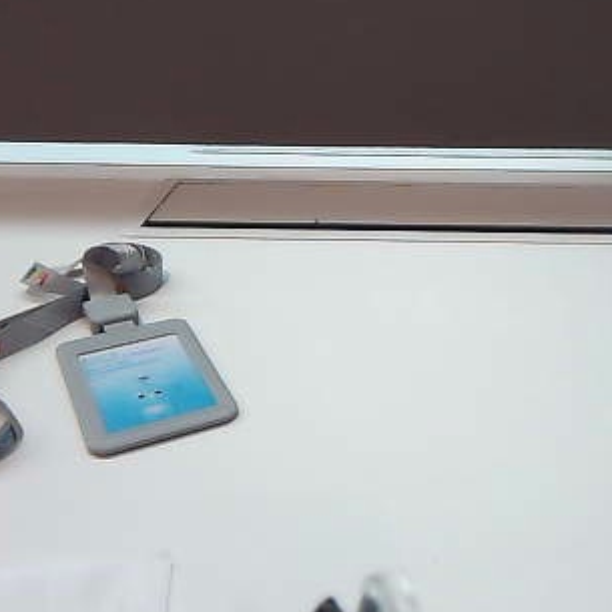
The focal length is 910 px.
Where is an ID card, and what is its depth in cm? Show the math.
Position in the image: (143, 384)
Endpoints: (72, 402), (211, 364)
Apparent size = √((211 - 72)² + (402 - 364)²) = 144 px
Physical size ≈ 6.7 cm
Distance = focal length · physical size / apparent size = 910 · 6.7 / 144 = 42.3 cm
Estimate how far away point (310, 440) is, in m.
0.414
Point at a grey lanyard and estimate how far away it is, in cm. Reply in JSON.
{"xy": [117, 267], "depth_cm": 53.5}
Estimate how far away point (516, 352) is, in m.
0.487
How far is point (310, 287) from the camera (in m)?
0.556
